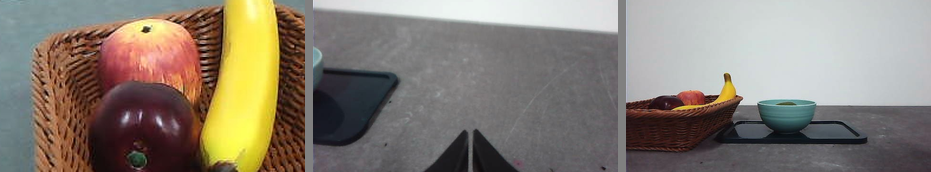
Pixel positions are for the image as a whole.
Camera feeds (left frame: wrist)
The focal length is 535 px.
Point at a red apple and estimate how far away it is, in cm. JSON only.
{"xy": [151, 55], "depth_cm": 33.6}
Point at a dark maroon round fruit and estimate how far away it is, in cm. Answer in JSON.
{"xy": [143, 136], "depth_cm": 29.1}
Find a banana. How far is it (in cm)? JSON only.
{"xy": [243, 55], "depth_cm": 34.4}
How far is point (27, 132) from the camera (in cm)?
41.0
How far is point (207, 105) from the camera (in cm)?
36.6
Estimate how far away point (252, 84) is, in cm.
32.4
